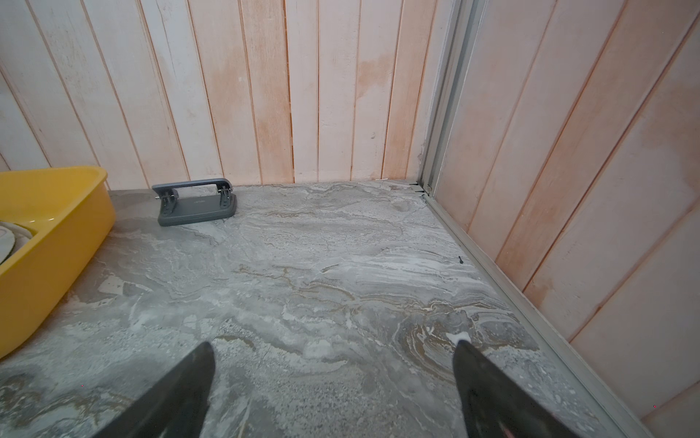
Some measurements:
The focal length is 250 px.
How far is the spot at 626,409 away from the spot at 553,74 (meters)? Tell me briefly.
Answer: From the spot at 626,409 to the spot at 553,74 it is 0.305 meters.
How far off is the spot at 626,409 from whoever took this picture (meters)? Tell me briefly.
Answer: Measured from the camera, the spot at 626,409 is 0.213 meters away.
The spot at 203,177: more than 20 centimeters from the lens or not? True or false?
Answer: True.
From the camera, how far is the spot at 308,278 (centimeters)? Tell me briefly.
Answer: Measured from the camera, the spot at 308,278 is 28.3 centimeters away.
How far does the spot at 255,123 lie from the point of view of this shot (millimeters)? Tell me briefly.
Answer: Looking through the camera, the spot at 255,123 is about 434 millimeters away.
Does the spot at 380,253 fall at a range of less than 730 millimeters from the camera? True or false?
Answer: True.
